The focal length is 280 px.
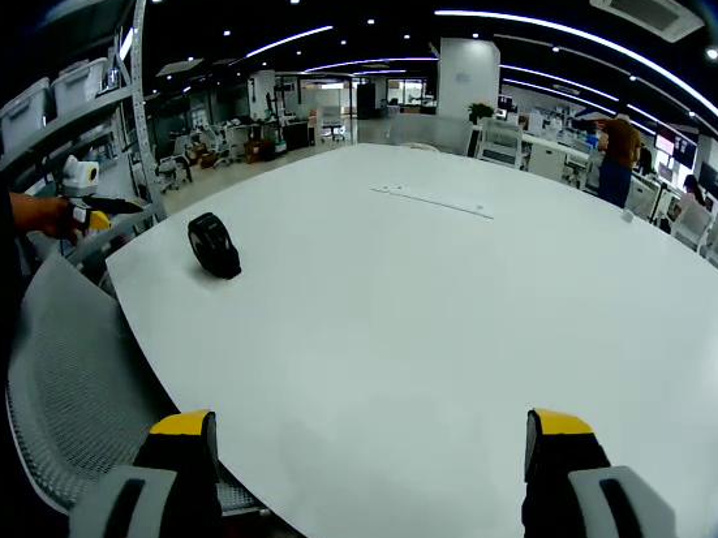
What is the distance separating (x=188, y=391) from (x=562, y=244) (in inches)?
25.20

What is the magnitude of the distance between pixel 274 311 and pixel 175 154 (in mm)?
5281

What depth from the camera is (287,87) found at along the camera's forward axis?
5.032 metres

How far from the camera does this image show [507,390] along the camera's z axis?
21.4 centimetres

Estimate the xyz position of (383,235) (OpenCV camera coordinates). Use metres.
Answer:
(0.041, -0.057, 0.458)

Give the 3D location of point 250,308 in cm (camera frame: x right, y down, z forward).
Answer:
(-13.5, 4.7, 32.2)

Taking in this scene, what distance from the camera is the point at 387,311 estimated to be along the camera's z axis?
309 mm

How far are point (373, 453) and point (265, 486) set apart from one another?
91 mm

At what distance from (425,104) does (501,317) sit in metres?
6.243

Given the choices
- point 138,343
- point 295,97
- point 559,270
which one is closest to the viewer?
point 138,343

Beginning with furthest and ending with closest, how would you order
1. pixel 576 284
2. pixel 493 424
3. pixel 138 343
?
pixel 576 284
pixel 138 343
pixel 493 424

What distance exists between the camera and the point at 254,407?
21.3 centimetres

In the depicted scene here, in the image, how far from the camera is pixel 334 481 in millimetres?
160

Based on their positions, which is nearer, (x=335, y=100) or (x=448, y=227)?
(x=448, y=227)

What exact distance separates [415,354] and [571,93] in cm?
676.0

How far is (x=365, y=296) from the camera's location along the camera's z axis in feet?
1.094

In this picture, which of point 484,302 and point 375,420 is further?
point 484,302

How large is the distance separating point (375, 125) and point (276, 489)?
6.143m

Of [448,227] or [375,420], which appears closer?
[375,420]

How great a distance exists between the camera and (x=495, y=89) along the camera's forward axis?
4265 mm

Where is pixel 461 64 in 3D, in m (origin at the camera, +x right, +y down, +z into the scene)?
(2.041, -4.304, 4.269)

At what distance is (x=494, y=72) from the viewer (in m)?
4.063

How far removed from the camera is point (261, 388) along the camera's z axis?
0.230 metres
